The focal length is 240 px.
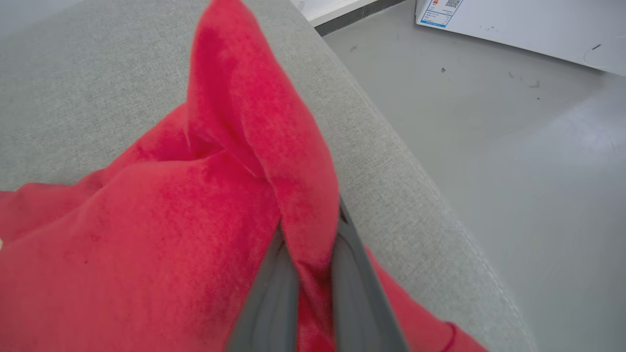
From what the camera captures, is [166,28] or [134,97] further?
[166,28]

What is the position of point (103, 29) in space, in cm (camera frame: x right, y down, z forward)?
(-17.8, -12.3, 19.5)

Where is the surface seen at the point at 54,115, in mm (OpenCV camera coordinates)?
(-183, -41, 160)

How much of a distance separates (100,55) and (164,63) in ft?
0.18

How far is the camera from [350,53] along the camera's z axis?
599mm

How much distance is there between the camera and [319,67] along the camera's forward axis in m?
0.19

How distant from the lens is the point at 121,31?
194mm

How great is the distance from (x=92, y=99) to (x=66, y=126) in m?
0.03

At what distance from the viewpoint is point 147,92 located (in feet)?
0.56

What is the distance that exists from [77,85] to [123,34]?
5.8 centimetres

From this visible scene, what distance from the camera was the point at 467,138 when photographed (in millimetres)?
530

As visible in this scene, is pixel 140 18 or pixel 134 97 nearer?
pixel 134 97

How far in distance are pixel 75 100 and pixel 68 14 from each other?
11.6 centimetres

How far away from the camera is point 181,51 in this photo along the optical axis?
7.38 inches

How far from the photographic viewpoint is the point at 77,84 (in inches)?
6.72

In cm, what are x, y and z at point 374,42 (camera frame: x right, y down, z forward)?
(16.2, -33.6, 60.7)

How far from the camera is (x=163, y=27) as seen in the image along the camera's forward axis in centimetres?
19.8

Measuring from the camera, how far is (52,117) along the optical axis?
0.16 metres

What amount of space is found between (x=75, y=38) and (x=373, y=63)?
0.55 metres

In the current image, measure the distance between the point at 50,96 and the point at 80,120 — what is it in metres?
0.04
